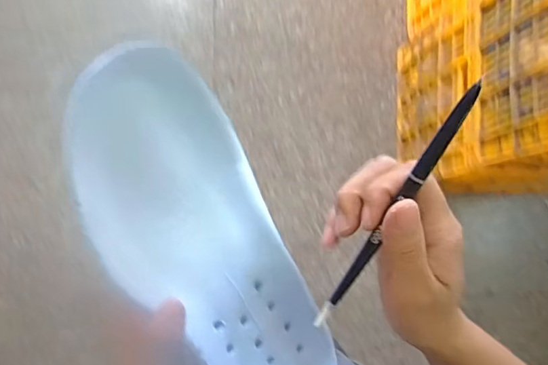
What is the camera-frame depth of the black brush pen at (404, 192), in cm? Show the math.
Opposite edges: (482, 79), (316, 327)
Physical size across the line of sight ≈ 16.2 cm
Apparent size = √((482 − 316)² + (327 − 79)²) = 298 px
Focal length ≈ 460 px
Distance from the camera = focal length × physical size ÷ apparent size = 460 × 16.2 ÷ 298 = 25.0 cm
